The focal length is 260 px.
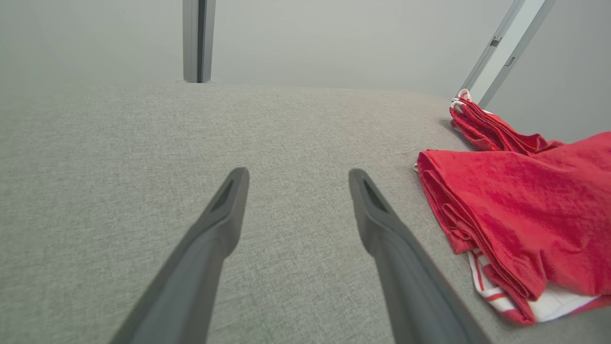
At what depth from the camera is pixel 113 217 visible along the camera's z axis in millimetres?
165

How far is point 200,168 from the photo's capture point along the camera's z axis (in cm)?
21.3

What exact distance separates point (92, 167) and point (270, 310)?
0.539 feet

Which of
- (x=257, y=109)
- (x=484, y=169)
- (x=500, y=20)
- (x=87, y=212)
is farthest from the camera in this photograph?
(x=500, y=20)

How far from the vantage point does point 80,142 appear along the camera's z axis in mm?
206

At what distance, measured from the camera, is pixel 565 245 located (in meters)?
0.21

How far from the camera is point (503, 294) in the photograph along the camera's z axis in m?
0.19

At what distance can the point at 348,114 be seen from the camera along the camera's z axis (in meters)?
0.37

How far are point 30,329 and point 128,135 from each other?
0.15 metres

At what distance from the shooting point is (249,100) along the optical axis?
333 mm

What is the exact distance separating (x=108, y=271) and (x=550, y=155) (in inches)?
15.31

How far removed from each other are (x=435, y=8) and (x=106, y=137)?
910 mm

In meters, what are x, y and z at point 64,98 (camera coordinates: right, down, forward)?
(-0.243, -0.074, 0.251)

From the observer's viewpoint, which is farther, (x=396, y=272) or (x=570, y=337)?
(x=570, y=337)

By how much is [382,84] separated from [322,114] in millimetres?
625

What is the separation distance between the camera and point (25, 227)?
147 millimetres

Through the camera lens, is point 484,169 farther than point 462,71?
No

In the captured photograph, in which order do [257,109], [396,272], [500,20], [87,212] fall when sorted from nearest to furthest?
[396,272] < [87,212] < [257,109] < [500,20]

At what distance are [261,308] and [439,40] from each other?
0.99m

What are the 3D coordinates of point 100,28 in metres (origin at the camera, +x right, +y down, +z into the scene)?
(-0.396, -0.277, 0.473)

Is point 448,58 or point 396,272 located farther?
point 448,58

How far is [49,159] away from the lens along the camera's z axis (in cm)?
18.6

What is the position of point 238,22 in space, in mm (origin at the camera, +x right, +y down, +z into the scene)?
(-154, -344, 577)
